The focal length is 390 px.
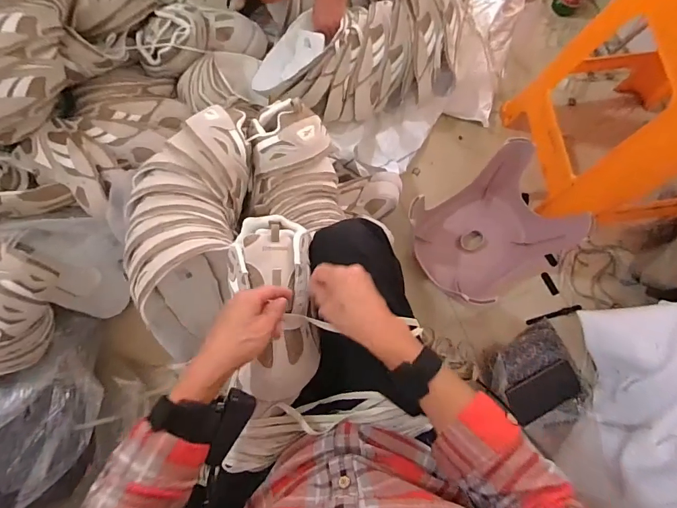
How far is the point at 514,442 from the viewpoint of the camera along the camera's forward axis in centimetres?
35.2

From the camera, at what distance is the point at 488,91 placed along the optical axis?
98.8cm

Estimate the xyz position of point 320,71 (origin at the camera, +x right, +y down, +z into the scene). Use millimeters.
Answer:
(-39, -390, 838)

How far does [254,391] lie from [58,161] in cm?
64.9

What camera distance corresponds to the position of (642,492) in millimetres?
720

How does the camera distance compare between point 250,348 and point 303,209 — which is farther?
point 303,209

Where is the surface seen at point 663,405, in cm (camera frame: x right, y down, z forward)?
(63.2, 29.4, 76.3)

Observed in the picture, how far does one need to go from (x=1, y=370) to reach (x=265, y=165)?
58.0 centimetres

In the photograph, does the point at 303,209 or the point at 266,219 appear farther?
the point at 303,209

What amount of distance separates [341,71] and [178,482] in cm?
81.5

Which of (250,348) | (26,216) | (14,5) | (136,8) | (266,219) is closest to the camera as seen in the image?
(250,348)

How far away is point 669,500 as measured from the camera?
684mm

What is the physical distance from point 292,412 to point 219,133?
16.69 inches

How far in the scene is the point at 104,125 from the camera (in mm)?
795

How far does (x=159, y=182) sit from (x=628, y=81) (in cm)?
120.1

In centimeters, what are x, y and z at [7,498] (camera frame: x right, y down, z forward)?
(-58.5, 43.2, 69.3)

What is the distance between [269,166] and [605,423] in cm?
86.3

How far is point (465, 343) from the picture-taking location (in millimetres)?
898

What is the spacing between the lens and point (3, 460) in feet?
2.260

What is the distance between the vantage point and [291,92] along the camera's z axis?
827 millimetres

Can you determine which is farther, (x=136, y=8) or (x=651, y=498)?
(x=136, y=8)

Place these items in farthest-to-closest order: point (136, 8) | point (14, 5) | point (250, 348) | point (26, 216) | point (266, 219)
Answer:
point (136, 8)
point (26, 216)
point (14, 5)
point (266, 219)
point (250, 348)

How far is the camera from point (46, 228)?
771 mm
